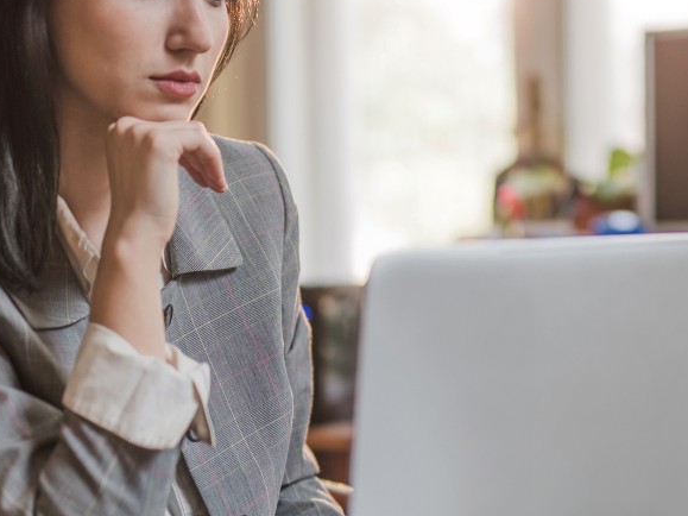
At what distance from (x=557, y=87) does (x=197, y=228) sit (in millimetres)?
2146

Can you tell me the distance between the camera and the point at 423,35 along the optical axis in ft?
11.7

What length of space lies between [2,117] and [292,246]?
33 centimetres

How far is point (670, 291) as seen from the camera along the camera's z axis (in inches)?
34.4

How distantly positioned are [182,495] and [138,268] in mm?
249

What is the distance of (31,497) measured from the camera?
100cm

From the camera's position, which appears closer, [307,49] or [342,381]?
[342,381]

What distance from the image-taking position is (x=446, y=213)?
3572 mm

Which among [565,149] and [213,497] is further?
[565,149]

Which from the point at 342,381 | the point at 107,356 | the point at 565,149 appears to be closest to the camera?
the point at 107,356

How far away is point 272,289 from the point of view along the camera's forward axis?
134cm

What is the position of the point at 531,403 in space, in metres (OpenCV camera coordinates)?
(0.10, 0.08, 0.84)

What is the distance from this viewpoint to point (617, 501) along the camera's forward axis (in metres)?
0.89

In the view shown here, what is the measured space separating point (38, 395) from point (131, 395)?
16 centimetres

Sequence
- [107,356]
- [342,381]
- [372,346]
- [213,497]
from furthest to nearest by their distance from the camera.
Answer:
[342,381] > [213,497] > [107,356] > [372,346]

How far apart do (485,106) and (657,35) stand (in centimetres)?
79

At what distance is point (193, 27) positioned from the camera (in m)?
1.13

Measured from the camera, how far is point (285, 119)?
11.9ft

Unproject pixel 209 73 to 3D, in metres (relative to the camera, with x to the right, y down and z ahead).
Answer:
(-0.11, -0.15, 1.20)

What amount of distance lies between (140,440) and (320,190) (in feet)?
8.85

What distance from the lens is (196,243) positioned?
128 cm

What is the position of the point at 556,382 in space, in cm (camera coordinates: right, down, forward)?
(12, 7, 84)

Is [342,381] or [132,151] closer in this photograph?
[132,151]
